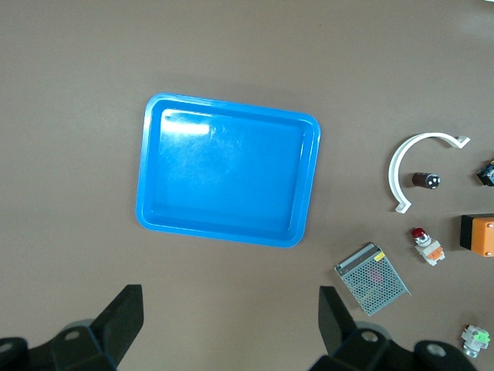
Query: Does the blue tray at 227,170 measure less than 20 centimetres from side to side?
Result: nope
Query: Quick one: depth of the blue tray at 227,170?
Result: 60.2 centimetres
